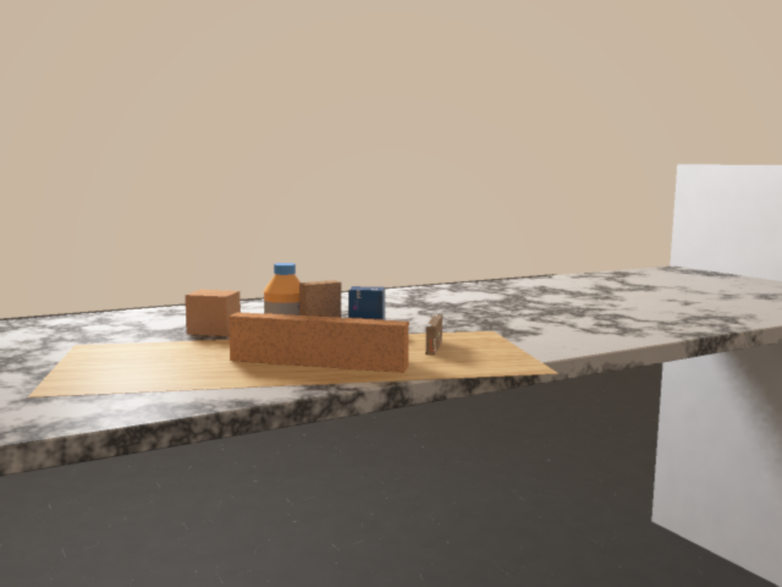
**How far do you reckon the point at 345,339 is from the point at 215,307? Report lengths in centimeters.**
28

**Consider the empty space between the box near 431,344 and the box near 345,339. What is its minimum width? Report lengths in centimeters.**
7

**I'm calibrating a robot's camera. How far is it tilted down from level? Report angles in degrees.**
10

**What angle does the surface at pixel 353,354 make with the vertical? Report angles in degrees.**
0

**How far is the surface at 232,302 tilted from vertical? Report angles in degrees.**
1

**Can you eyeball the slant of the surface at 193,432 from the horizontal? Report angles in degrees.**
90

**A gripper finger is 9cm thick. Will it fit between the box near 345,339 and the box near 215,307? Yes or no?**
Yes

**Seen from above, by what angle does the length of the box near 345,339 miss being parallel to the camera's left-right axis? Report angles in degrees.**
12

